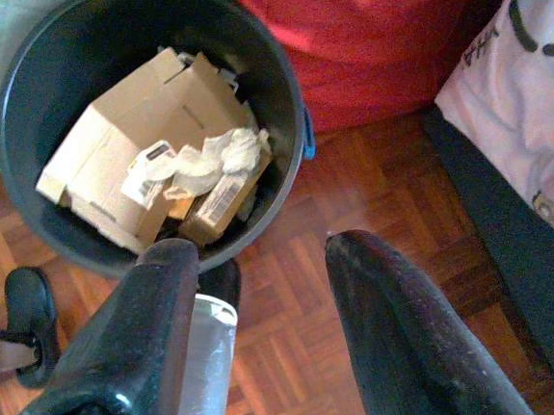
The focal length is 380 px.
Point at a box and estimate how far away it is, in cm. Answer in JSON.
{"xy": [171, 101], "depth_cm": 45.2}
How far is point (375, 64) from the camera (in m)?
0.48
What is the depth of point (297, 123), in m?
0.36
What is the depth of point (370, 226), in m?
0.65
